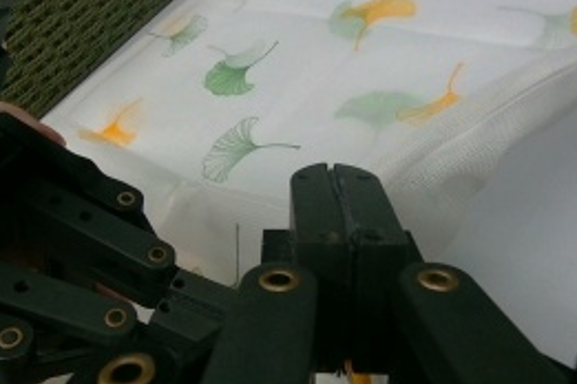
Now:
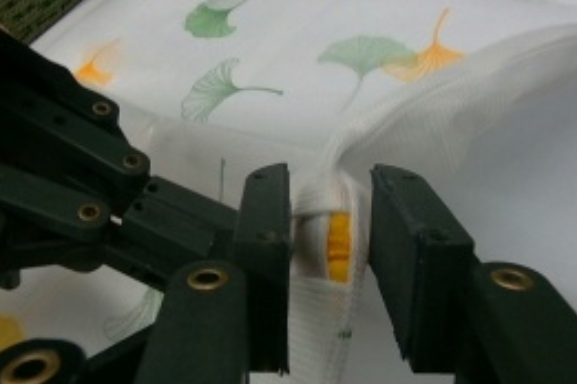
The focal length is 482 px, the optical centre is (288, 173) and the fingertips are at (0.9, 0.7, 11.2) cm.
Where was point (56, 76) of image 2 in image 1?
[81, 168]
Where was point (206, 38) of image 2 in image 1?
[226, 96]
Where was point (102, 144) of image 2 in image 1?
[127, 237]
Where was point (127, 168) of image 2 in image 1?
[152, 263]
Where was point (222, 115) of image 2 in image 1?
[241, 172]
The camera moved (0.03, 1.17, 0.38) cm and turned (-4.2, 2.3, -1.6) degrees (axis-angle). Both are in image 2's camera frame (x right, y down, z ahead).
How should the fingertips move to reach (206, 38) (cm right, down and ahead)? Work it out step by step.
In image 1: (226, 96)
Lens distortion: small
With the camera's turn undone = (226, 96) rotated by (4.2, -2.3, 1.6) degrees = (208, 57)
Shift in y = 57 − 38 = 19 px
Pixels from centre = 57 − 173 = -116 px
Depth = (focal length × move down − pixels from centre × move ahead) / shift = (482 × 1.17 − (-116) × 0.38) / 19 = (563.94 − (-44.08)) / 19 = 608.02 / 19 = 32.0 cm
Right of the camera = (x − centre x) × depth / focal length = (206 − 288) × 32.0 / 482 = -5.4 cm
Down from the camera = (y − centre y) × depth / focal length = (38 − 173) × 32.0 / 482 = -9.0 cm
From the fingertips = (right, down, depth) − fingertips = (-5.4, -9.0, 32.0) − (0.9, 0.7, 11.2) = (-6.3, -9.7, 20.8) cm
Would closing now pinch that exact spot? no
